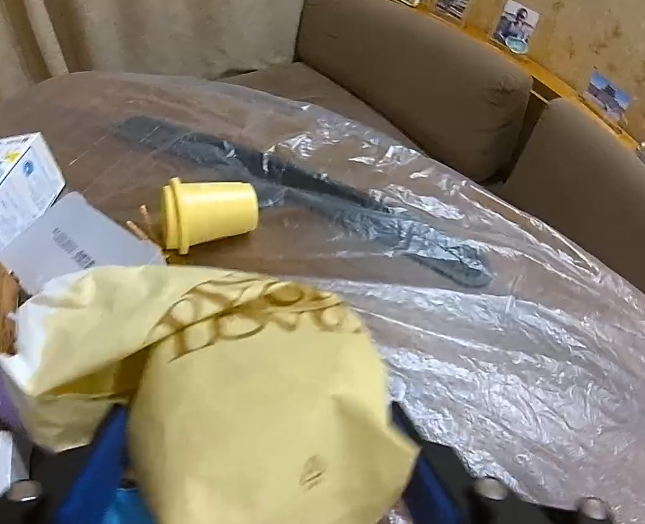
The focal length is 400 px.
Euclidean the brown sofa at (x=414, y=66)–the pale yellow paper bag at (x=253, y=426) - 112.7 centimeters
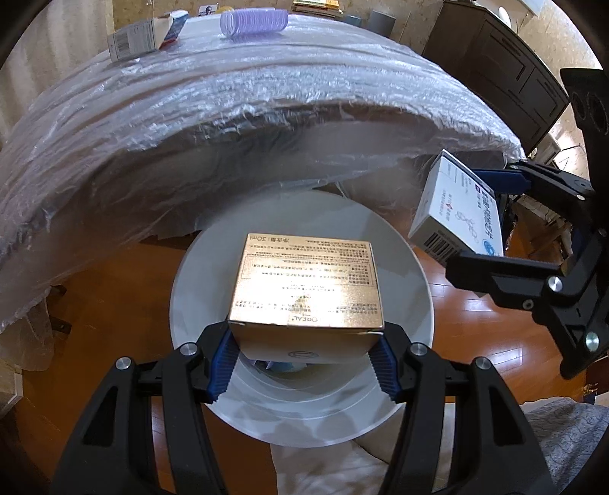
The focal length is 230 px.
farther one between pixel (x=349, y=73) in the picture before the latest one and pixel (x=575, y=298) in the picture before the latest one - Pixel (x=349, y=73) in the picture before the latest one
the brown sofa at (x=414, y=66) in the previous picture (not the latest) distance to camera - 99.9 centimeters
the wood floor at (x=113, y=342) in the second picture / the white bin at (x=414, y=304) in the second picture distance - 97.9 centimeters
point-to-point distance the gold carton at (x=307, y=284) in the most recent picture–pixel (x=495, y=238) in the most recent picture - 9.0 centimeters
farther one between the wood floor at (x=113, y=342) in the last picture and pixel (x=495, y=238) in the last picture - The wood floor at (x=113, y=342) in the last picture
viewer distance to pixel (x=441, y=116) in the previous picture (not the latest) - 98.3 centimeters
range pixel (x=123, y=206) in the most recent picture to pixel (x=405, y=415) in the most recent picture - 13.5 centimeters
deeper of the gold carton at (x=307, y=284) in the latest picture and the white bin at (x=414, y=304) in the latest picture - The white bin
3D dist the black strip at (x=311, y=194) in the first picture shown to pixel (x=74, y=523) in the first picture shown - 18.2 centimeters
